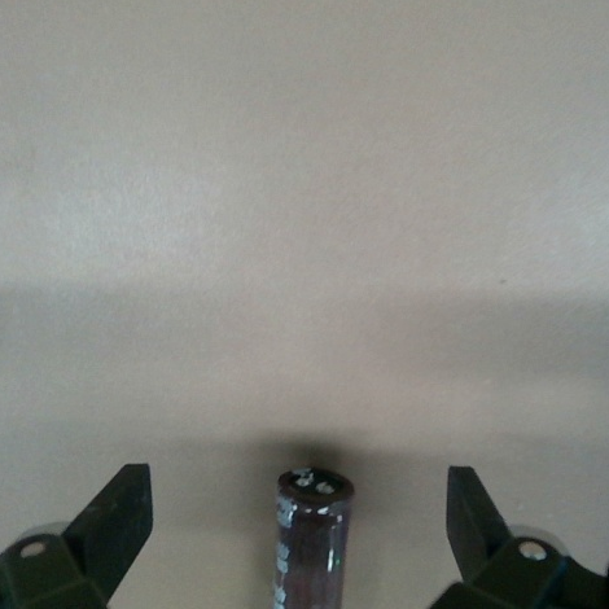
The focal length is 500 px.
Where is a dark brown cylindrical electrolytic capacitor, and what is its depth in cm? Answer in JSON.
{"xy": [314, 495], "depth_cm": 18.1}
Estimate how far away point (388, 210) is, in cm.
19.7
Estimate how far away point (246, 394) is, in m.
0.205
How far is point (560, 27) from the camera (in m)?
0.189
